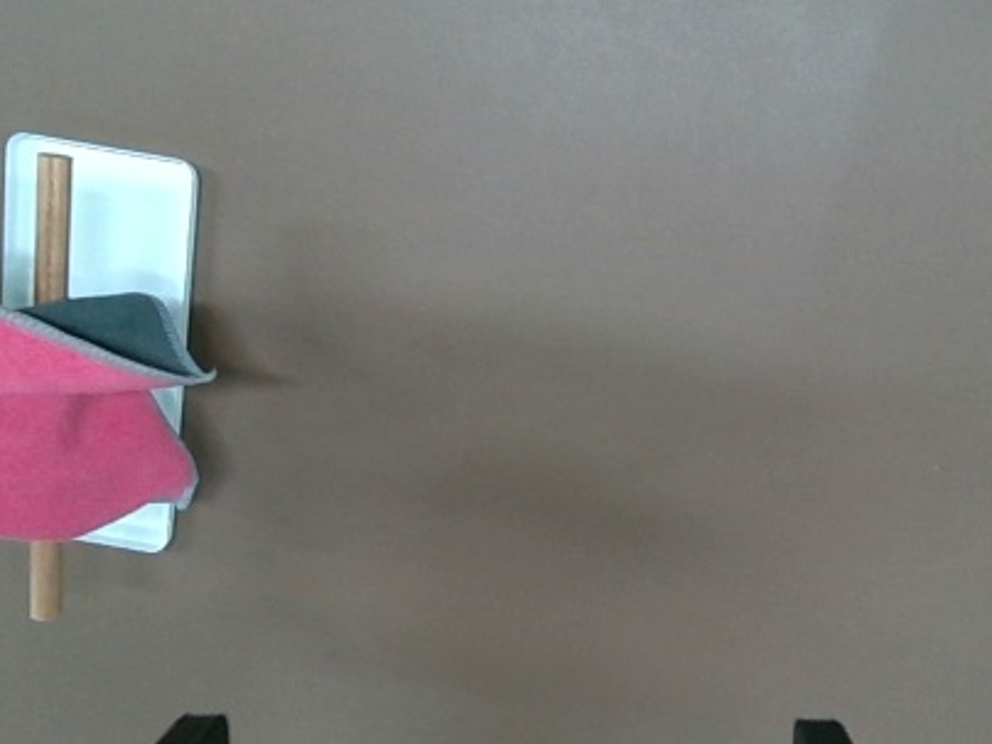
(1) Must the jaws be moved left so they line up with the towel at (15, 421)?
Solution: yes
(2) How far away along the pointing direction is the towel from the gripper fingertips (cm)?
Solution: 29.1 centimeters
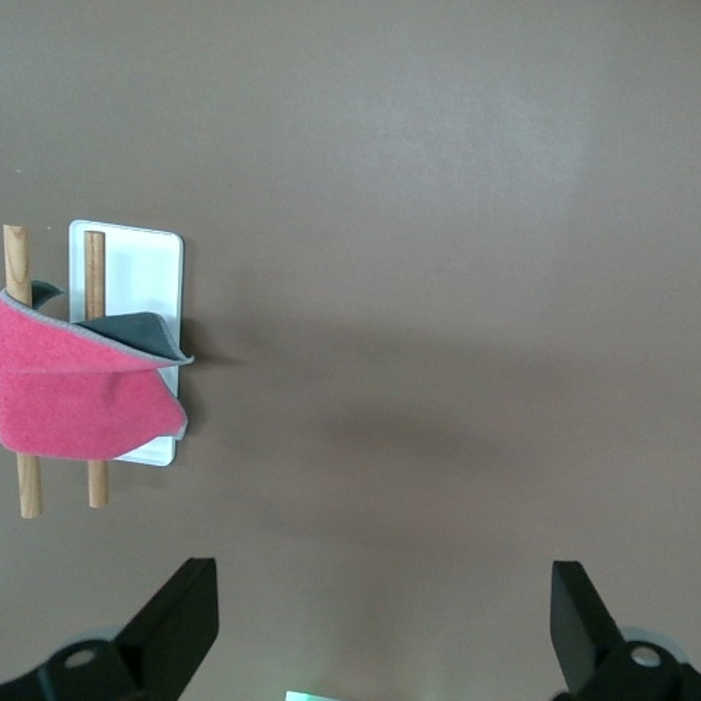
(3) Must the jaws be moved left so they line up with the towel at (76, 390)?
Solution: yes
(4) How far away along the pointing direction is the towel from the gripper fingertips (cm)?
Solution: 29.3 centimeters
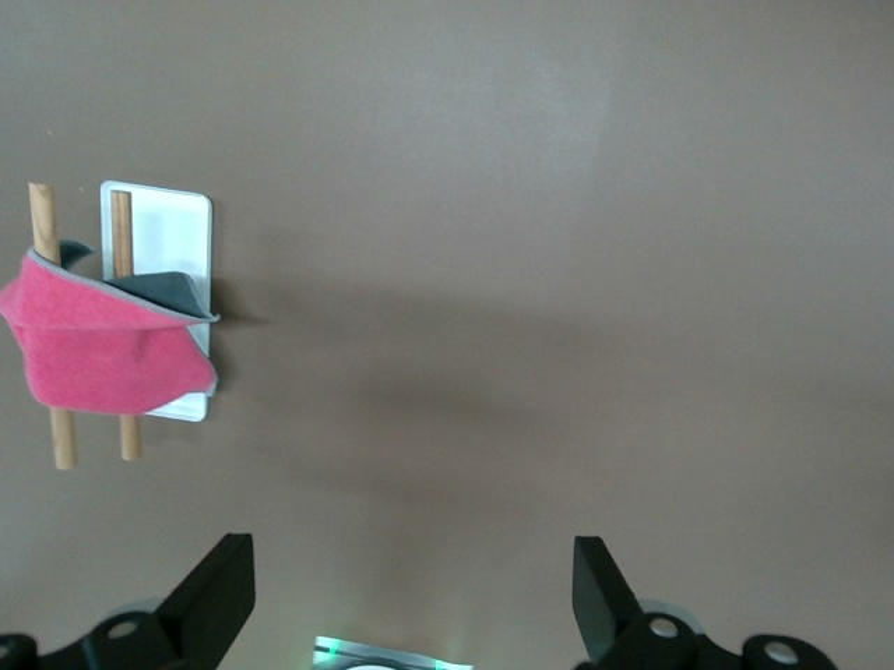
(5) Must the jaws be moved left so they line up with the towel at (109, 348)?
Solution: yes
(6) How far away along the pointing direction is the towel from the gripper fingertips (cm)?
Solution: 29.0 centimeters
